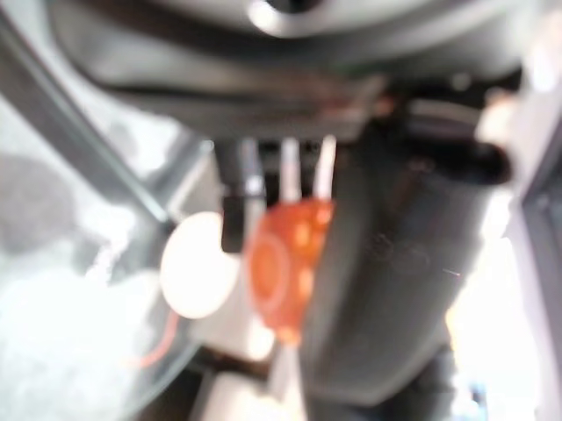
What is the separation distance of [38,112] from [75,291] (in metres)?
0.207

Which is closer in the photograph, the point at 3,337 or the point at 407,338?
the point at 407,338

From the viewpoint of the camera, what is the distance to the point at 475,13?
0.036 metres

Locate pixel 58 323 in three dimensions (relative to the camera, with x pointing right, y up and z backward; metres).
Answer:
(-0.272, -0.118, -0.306)

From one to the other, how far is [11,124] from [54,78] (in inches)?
2.72

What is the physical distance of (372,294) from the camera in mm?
64

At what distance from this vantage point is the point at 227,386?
748 mm

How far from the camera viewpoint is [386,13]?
0.036 m

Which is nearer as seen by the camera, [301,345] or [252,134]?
[252,134]

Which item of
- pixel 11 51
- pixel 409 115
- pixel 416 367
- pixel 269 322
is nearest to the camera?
pixel 409 115

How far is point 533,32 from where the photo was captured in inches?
1.51

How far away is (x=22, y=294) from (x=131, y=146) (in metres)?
0.220

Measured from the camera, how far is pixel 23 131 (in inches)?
10.88

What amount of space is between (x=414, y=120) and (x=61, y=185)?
39.0 centimetres

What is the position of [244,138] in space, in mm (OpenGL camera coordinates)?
(-13, 22, -71)

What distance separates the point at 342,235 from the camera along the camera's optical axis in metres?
0.066

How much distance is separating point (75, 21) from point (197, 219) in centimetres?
45.2

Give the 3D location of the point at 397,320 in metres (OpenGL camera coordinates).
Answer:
(0.025, -0.024, -0.065)

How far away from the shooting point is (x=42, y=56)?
283 millimetres

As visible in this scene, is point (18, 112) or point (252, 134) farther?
point (18, 112)

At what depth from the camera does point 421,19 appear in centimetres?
3.7

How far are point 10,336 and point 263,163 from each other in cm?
33.5

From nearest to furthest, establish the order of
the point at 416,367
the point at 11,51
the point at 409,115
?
the point at 409,115 < the point at 416,367 < the point at 11,51
